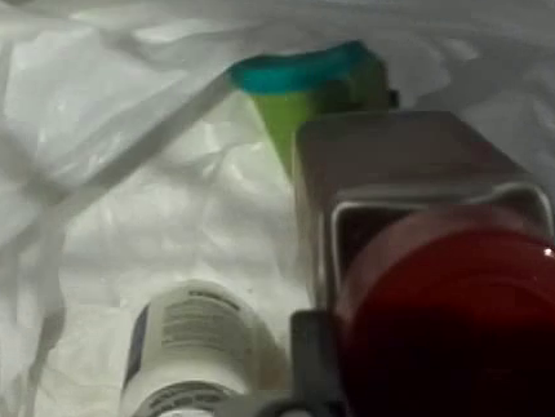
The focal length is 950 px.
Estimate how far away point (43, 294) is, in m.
0.333
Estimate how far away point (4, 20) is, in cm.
23.3
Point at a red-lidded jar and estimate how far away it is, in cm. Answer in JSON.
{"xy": [471, 307], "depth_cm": 14.5}
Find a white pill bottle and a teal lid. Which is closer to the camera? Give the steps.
White pill bottle: at (196, 336), depth ≈ 31.7 cm
Teal lid: at (316, 69), depth ≈ 27.3 cm
Compare the depths: 27.3 < 31.7
Closer to the camera: teal lid
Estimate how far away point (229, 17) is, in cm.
24.5
